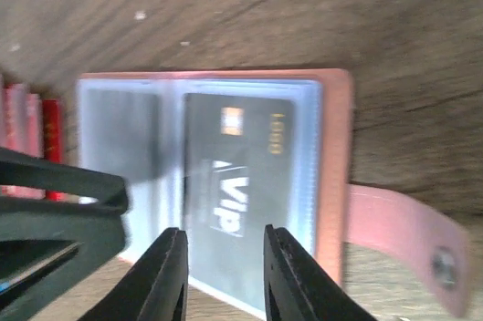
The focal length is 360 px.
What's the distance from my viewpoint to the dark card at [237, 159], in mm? 146
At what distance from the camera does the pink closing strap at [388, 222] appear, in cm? 12.0
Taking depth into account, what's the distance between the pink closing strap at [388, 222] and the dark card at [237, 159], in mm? 59
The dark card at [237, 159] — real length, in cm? 8.5
